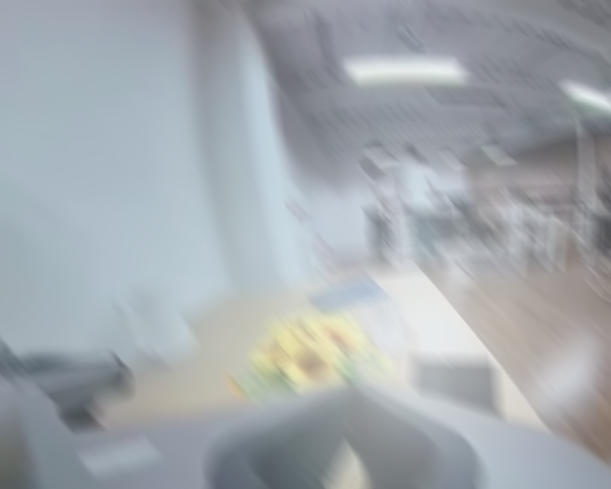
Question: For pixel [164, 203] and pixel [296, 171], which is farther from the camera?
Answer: Pixel [296, 171], it's more distant.

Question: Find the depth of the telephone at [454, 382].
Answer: It's roughly 0.21 m from the lens.

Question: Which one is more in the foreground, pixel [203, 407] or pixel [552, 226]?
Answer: Pixel [203, 407] is closer.

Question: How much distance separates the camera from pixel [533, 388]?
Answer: Around 0.64 m.

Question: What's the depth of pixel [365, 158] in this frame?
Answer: Pixel [365, 158] sits about 5.29 m away.

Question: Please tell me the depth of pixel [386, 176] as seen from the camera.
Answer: I'd say 5.30 m.

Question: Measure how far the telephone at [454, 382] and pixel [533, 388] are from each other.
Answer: ~1.24 m

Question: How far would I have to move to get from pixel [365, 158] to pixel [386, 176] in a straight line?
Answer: About 0.68 m.

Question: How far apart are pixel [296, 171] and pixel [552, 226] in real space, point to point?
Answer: It comes to 4.57 m.

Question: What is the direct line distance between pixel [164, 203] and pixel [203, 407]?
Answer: roughly 0.81 m

